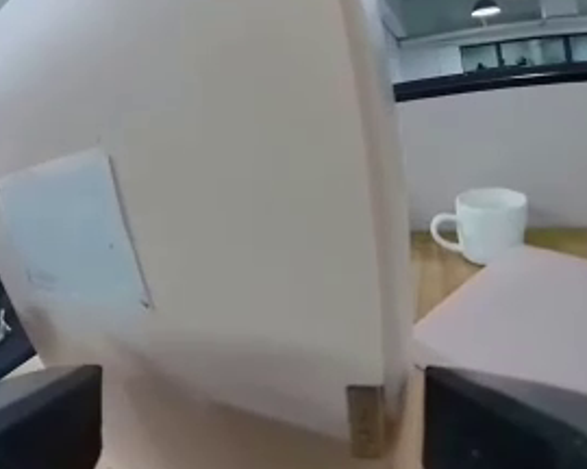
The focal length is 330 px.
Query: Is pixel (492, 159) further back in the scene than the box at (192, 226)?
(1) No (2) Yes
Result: (2)
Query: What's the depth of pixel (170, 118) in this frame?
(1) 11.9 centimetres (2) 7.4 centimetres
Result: (2)
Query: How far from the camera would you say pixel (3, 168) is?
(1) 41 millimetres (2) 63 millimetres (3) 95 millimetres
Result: (3)
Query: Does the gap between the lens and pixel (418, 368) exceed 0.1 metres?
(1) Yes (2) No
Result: (1)
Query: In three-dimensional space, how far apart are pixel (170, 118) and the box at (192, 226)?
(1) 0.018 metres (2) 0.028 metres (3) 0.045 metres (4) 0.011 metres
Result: (2)
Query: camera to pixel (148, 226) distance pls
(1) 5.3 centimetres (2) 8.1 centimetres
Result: (2)
